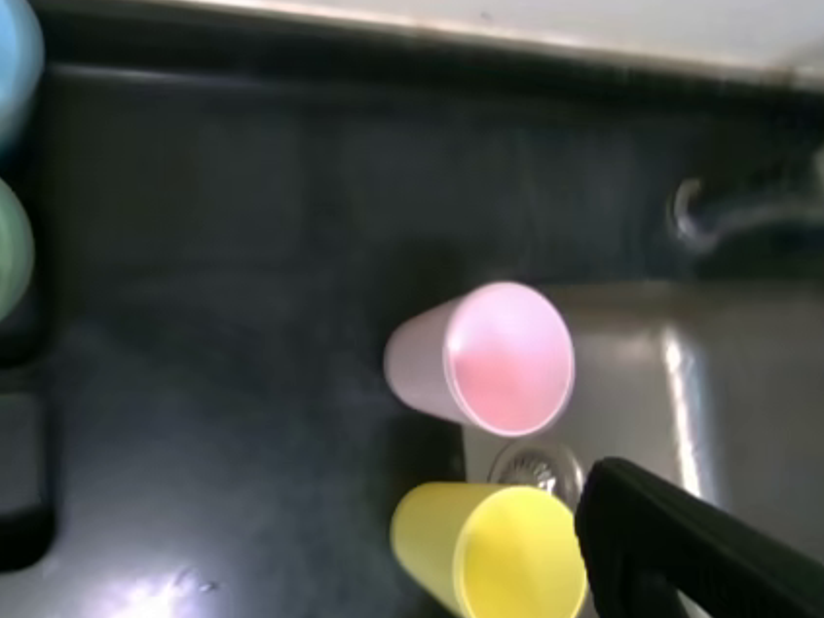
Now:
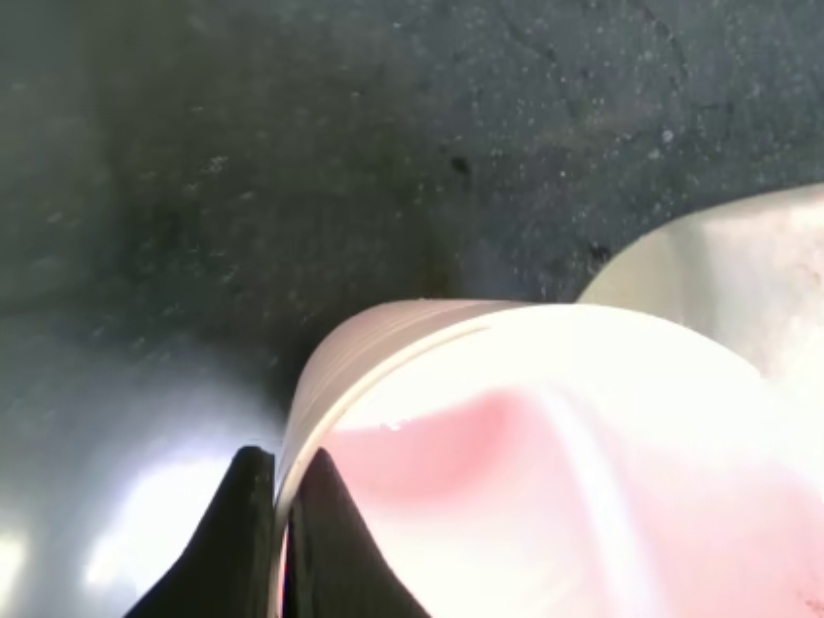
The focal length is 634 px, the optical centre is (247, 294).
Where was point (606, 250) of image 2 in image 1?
hidden
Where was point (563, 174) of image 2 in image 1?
[473, 258]
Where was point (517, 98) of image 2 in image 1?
[453, 222]
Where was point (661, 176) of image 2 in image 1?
[517, 267]
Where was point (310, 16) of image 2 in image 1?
[369, 174]
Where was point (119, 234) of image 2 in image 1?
[286, 249]
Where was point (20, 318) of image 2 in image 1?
[242, 276]
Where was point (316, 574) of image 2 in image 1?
on the gripper
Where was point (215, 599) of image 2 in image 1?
on the gripper
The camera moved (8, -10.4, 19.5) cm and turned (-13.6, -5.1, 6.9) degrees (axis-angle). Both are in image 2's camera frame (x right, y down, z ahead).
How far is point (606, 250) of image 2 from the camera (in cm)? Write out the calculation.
Same point in image 1: hidden, so can't triangulate
Depth by eye ≈ 19.7 cm
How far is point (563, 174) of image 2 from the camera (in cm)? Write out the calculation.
Same point in image 1: (473, 258)
Lens distortion: small
With the camera's turn undone = (473, 258) rotated by (13.6, 5.1, -6.9) degrees = (536, 64)
Shift in y = 64 - 174 = -110 px
Pixels from centre = 64 - 294 = -230 px
Depth = (focal length × move down - pixels from centre × move ahead) / shift = (634 × (-10.4) - (-230) × 19.5) / (-110) = (-6593.6 - (-4485)) / (-110) = -2108.6 / (-110) = 19.2 cm
